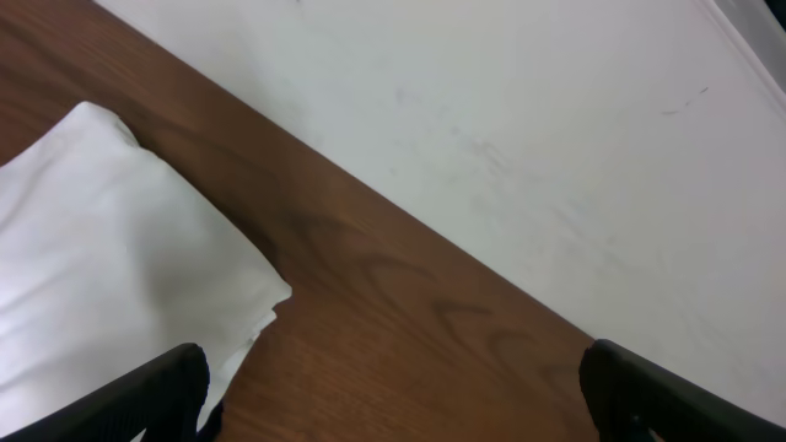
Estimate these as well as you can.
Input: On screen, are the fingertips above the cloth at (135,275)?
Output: no
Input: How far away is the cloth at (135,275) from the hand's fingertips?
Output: 0.218 m
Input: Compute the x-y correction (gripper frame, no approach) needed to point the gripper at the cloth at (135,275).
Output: left: 0.160 m, down: 0.065 m
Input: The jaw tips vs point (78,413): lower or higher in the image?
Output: higher
